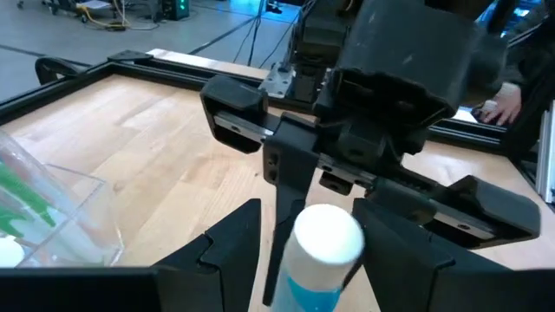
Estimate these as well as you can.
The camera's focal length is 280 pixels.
Q1. For this image, determine the depth of the cap at <329, 234>. Use centimeters. Tell me briefly.
A1. Approximately 8.3cm.

Q2. Give me the width of the cap at <329, 234>, please. Use centimeters. Answer in a sentence.
A2. I'd estimate 1.9cm.

